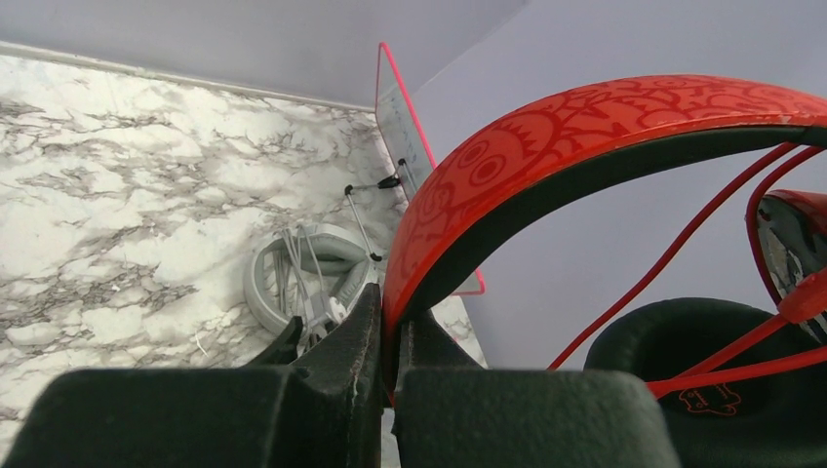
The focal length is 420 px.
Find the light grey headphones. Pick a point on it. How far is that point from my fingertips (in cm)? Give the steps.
Where the fingertips would meet: at (396, 292), depth ≈ 14.9 cm
Light grey headphones: at (320, 249), depth ≈ 63.4 cm
Forward = object depth - fingertip depth = 63.4 - 14.9 = 48.5 cm
Right of the fingertips ≈ -13.9 cm
Down from the fingertips ≈ -0.4 cm
Distance = √(forward² + right² + down²) = √(48.5² + (-13.9)² + (-0.4)²) = 50.5 cm
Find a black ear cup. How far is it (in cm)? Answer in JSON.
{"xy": [750, 423], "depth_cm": 14.7}
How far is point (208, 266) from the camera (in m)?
0.580
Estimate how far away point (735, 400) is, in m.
0.156
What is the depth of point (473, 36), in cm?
88.2
